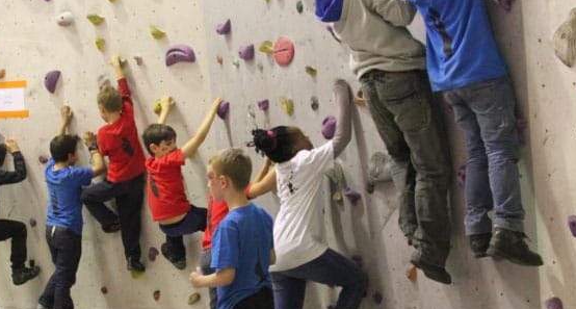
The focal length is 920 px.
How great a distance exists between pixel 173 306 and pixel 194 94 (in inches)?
51.2

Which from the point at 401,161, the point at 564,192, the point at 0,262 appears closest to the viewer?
the point at 564,192

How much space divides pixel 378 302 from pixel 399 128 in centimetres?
93

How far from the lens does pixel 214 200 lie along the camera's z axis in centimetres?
410

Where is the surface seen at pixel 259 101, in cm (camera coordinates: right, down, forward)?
(-15, -27, 475)

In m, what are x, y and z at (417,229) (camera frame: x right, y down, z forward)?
(0.48, 0.28, 3.48)

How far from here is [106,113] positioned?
531cm

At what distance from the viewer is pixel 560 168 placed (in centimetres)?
296

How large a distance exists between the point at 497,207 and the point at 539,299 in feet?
1.14

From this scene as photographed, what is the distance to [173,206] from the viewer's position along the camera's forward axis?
5.07 meters

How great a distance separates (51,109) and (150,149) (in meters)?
1.09

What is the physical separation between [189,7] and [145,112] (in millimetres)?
687

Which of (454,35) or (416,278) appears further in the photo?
(416,278)

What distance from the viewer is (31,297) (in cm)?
614

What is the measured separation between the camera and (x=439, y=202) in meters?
3.37

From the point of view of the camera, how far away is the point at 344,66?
398cm

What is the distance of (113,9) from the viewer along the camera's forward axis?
553 centimetres

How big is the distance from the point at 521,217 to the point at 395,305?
1.01m

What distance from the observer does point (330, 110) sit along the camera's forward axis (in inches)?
163

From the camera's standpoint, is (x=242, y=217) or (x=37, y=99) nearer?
(x=242, y=217)

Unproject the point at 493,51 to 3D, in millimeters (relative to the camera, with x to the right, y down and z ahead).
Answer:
(667, -334, 3061)

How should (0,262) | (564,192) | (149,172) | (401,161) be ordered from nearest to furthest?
(564,192) → (401,161) → (149,172) → (0,262)
